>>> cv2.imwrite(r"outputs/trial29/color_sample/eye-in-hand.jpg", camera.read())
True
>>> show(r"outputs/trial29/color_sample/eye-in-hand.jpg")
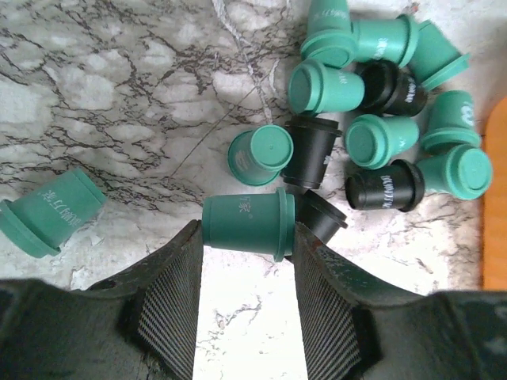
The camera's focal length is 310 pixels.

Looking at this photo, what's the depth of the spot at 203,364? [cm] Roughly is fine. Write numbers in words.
Twenty centimetres
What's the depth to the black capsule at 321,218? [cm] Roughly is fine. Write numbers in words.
Eighteen centimetres
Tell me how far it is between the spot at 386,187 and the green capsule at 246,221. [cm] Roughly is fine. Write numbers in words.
Ten centimetres
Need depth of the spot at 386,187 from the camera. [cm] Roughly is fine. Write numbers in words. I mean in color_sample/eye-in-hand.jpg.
Twenty centimetres
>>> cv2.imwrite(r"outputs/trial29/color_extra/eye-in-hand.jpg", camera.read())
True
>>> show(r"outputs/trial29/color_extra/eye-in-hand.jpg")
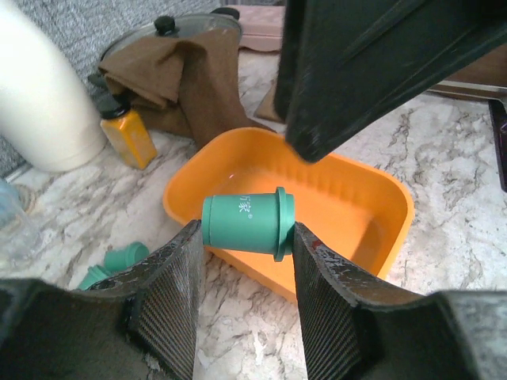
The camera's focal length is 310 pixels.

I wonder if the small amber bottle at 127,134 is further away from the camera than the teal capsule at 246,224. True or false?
True
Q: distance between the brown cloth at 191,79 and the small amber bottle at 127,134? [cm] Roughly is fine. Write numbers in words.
Twelve centimetres
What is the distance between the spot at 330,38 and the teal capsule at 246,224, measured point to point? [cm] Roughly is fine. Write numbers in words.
Eight centimetres
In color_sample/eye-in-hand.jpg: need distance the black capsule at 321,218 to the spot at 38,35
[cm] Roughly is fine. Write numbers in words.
Nineteen centimetres
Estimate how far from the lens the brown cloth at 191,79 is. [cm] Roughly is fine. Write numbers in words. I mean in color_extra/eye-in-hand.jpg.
Forty-two centimetres
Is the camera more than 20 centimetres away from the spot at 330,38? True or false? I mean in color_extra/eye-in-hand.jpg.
False
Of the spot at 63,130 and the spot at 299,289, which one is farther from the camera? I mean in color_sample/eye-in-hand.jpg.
The spot at 63,130
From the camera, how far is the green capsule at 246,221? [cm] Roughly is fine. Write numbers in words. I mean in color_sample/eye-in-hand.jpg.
Fourteen centimetres
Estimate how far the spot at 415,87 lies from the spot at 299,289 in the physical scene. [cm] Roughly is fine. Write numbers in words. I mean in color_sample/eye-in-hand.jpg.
Sixteen centimetres
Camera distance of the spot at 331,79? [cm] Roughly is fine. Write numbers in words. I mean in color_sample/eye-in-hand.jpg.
Eighteen centimetres
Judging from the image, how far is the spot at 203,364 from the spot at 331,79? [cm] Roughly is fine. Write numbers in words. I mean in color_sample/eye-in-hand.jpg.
Nineteen centimetres
